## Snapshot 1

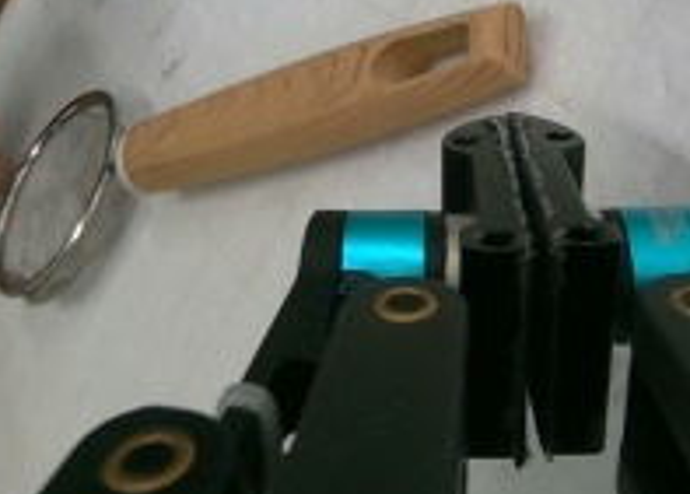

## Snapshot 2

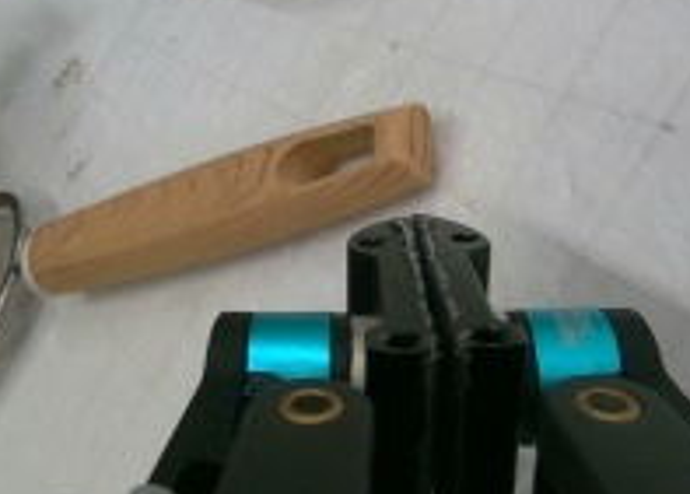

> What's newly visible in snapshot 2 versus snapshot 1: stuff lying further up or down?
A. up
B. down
A
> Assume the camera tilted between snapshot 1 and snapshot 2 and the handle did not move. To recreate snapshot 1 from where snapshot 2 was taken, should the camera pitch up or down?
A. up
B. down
B
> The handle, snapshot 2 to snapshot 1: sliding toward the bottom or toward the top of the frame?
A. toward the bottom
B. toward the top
B
